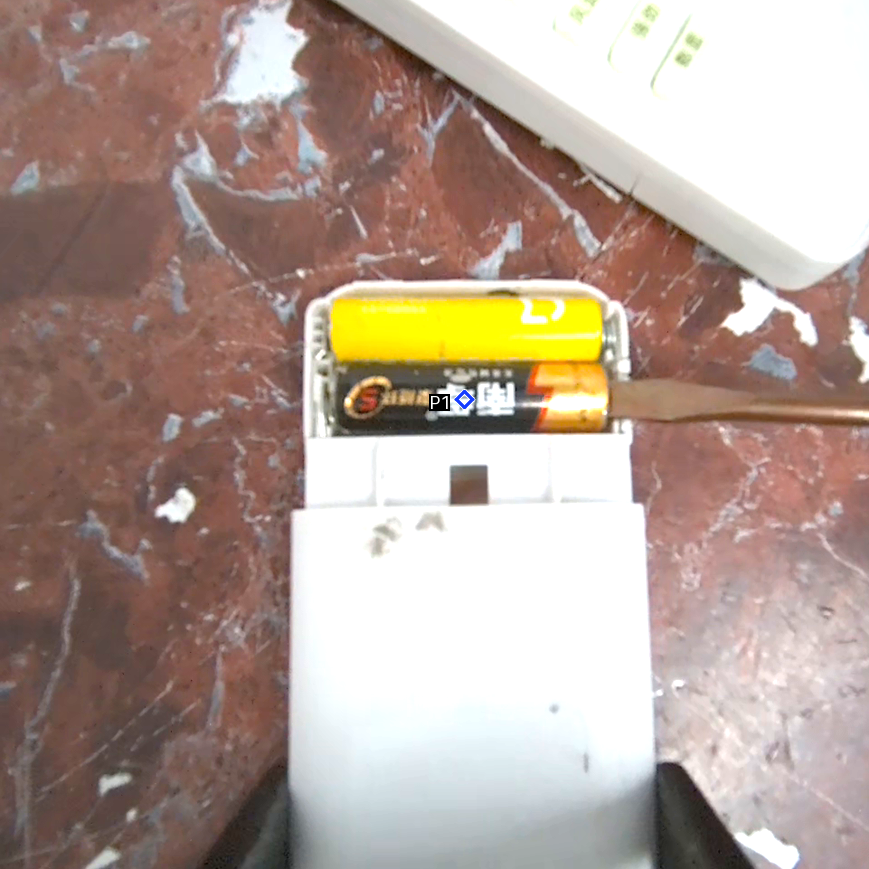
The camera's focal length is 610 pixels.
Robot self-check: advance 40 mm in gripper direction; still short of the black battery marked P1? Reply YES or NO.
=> NO
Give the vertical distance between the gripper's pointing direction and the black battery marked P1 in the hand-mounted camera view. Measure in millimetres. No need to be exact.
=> up: 52 mm
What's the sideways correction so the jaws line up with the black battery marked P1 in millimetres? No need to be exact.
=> left: 2 mm
